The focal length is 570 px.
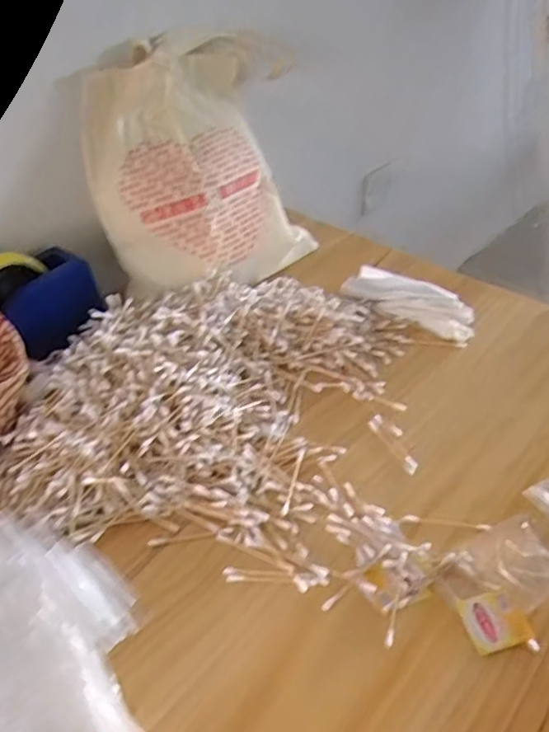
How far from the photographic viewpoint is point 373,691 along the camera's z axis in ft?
1.294

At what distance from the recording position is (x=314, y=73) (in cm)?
146.6

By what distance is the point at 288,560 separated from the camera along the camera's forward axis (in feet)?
1.532

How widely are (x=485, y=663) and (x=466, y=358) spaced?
0.324m

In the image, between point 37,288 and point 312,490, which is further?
point 37,288

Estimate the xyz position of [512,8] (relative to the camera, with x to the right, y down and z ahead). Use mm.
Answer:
(451, -677, 1076)

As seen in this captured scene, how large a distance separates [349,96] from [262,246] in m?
0.954

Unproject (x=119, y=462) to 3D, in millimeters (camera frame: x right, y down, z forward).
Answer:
(-144, 89, 529)

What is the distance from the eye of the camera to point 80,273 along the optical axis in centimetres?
66.3

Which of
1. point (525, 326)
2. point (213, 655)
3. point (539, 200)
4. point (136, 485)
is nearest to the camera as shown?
point (213, 655)

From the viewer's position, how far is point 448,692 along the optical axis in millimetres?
390

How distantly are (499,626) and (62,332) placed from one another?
542 mm

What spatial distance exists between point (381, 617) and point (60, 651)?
0.767 ft

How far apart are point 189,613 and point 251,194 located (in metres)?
0.497

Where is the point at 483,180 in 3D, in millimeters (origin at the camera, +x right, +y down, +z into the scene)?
(559, -495, 1520)

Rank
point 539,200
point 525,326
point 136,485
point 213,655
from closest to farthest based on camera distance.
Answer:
point 213,655 → point 136,485 → point 525,326 → point 539,200

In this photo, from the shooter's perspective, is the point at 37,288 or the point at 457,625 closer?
the point at 457,625

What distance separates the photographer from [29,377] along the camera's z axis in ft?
1.918

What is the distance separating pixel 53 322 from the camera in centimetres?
66.9

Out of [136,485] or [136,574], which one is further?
[136,485]

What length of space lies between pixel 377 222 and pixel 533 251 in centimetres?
46.3

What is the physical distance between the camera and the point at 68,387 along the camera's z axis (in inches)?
21.90

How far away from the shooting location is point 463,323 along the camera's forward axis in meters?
0.644
